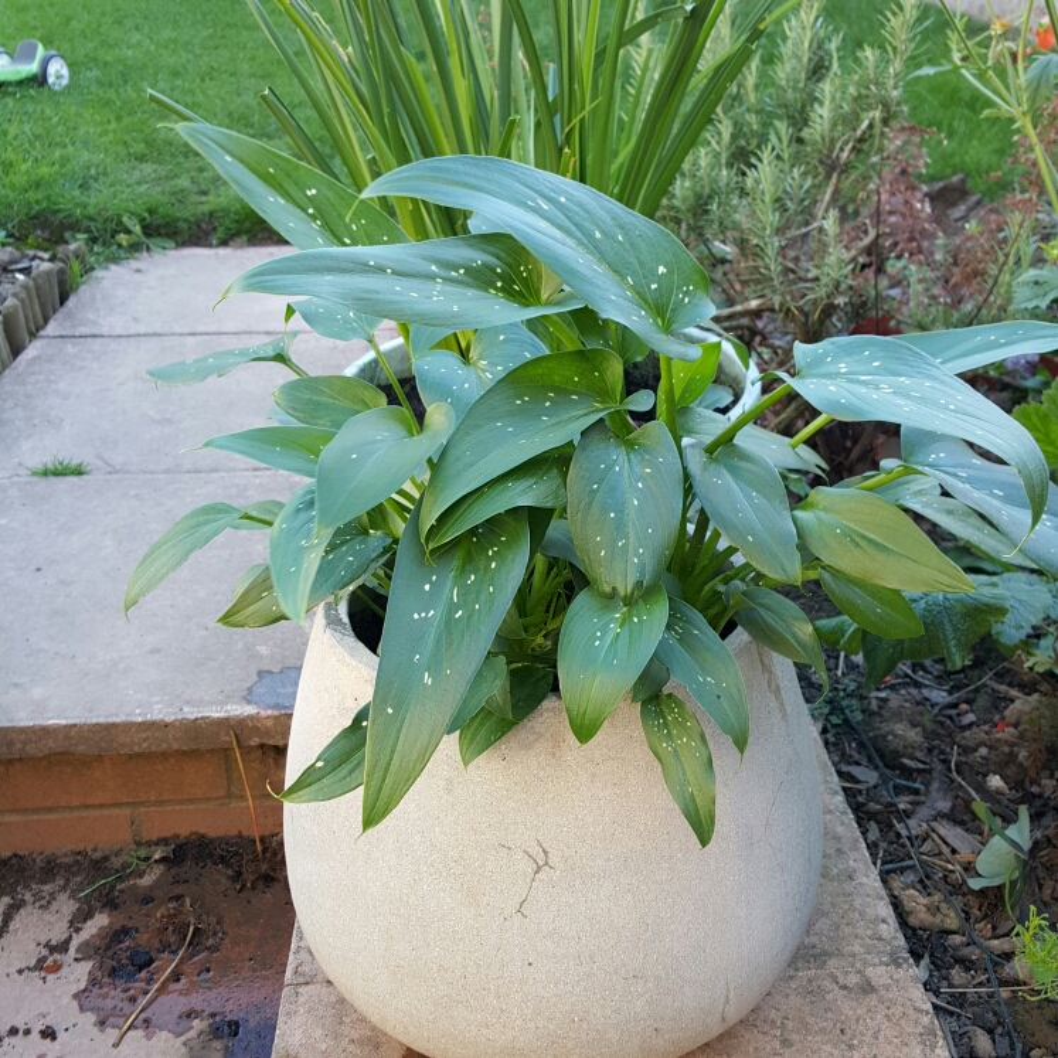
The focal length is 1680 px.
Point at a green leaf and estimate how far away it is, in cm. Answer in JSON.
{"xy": [575, 241], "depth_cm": 110.4}
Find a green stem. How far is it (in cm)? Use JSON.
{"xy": [394, 383], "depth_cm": 126.8}
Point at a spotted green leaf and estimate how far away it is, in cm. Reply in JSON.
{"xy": [419, 281], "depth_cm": 108.6}
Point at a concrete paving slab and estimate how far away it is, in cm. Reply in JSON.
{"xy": [170, 295], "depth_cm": 289.7}
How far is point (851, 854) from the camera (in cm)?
163.7
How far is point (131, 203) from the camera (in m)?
3.217
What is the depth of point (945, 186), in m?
3.319
